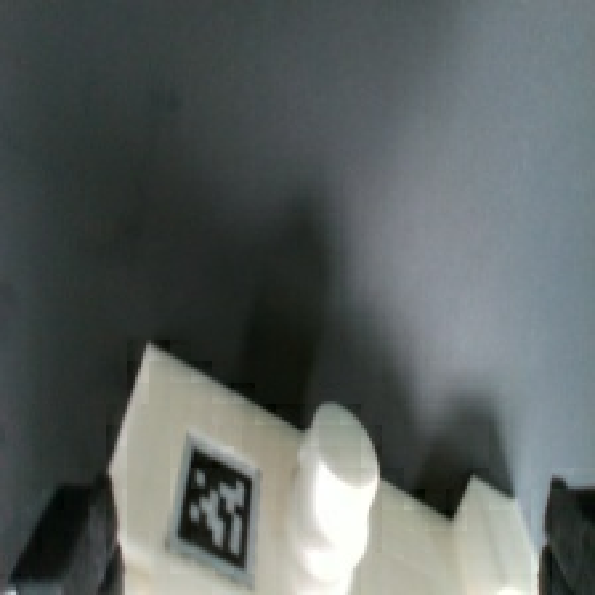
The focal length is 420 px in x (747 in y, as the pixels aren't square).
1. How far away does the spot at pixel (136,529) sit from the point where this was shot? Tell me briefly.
11.0 centimeters from the camera.
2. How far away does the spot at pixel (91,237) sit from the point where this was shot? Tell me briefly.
13.4 centimeters from the camera.
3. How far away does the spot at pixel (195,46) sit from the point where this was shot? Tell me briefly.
11.7 centimeters from the camera.
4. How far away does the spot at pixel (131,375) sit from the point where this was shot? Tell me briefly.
14.9 centimeters from the camera.
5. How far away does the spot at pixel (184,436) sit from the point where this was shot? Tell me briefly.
13.2 centimeters from the camera.
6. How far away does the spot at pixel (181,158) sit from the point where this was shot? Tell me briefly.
12.6 centimeters from the camera.
